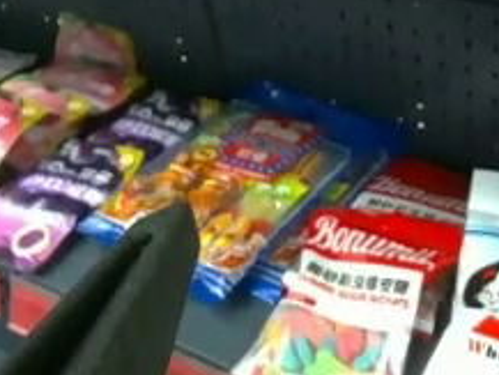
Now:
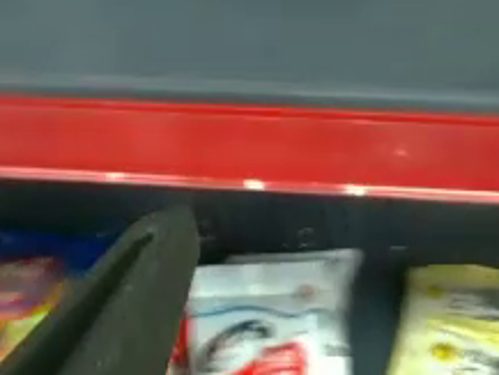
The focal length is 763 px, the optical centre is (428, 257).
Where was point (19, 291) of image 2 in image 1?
[270, 152]
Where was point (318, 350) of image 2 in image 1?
out of view
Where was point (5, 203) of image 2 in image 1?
[281, 53]
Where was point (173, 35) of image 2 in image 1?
out of view
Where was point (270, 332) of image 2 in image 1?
out of view
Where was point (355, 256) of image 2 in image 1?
out of view
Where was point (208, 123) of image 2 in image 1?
out of view
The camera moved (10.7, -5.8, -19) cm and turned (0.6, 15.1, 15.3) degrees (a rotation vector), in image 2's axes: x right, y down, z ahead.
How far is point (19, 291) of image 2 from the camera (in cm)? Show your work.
In image 1: (270, 152)
Lens distortion: small
Corrected for the turn = (270, 152) rotated by (-0.6, -15.1, -15.3) degrees = (21, 228)
Parallax in y = 228 - 291 = -63 px
Pixels from centre = 228 - 257 = -29 px
Depth = (focal length * move down - pixels from centre * move ahead) / parallax = (763 * (-5.8) - (-29) * (-19)) / (-63) = (-4425.4 - 551) / (-63) = -4976.4 / (-63) = 79.0 cm
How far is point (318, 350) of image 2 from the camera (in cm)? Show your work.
In image 1: out of view, so can't triangulate
Depth ~ 72.4 cm
